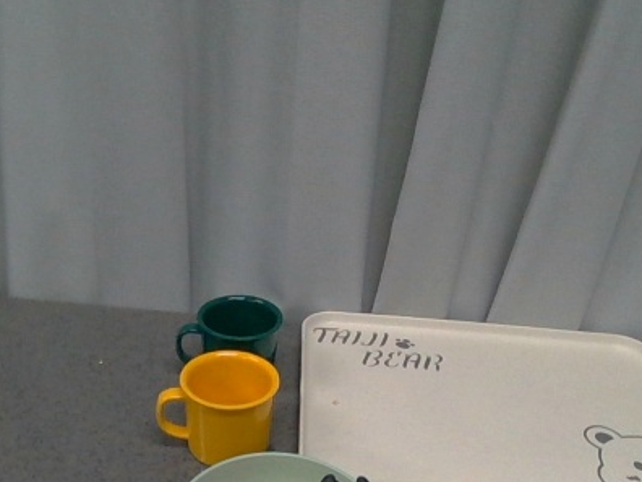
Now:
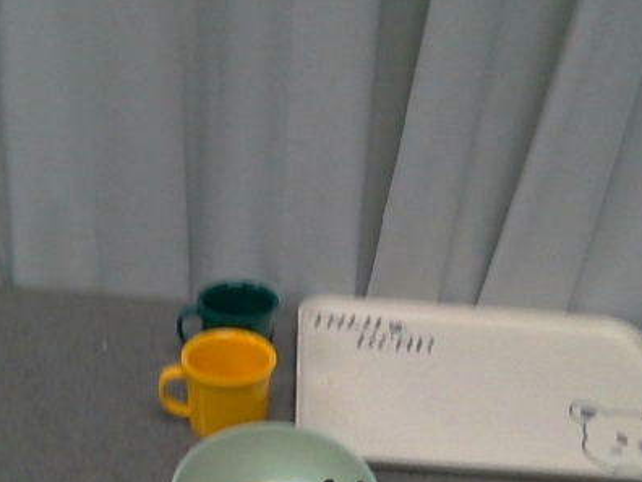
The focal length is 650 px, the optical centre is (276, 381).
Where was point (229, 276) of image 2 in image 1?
[231, 292]
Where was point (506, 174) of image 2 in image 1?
[519, 187]
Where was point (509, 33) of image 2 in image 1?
[525, 42]
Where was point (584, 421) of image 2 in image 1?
[599, 446]
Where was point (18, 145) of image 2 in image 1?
[14, 153]
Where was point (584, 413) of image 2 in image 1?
[599, 437]
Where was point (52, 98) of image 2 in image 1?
[49, 105]
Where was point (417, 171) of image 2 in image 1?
[427, 183]
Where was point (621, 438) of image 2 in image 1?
[638, 465]
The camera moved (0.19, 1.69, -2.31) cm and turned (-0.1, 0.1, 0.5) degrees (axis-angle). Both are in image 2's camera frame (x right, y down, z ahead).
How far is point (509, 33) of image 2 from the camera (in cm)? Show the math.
Same point in image 1: (525, 42)
Lens distortion: small
With the camera's turn undone = (525, 42) rotated by (0.1, -0.1, -0.5) degrees = (521, 39)
Disparity in x = 521 - 509 = 12 px
Pixels from centre = 521 - 276 = 245 px
Depth = (focal length × move right - pixels from centre × move ahead) / disparity = (650 × 0.19 - 245 × (-2.31)) / 12 = (123.5 - (-565.95)) / 12 = 689.45 / 12 = 57.5 cm
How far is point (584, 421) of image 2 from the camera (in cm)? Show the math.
Same point in image 1: (599, 446)
Lens distortion: small
With the camera's turn undone = (599, 446) rotated by (0.1, -0.1, -0.5) degrees = (598, 442)
Disparity in y = 442 - 421 = 21 px
Pixels from centre = 442 - 381 = 61 px
Depth = (focal length × move down - pixels from centre × move ahead) / disparity = (650 × 1.69 - 61 × (-2.31)) / 21 = (1098.5 - (-140.91)) / 21 = 1239.41 / 21 = 59.0 cm
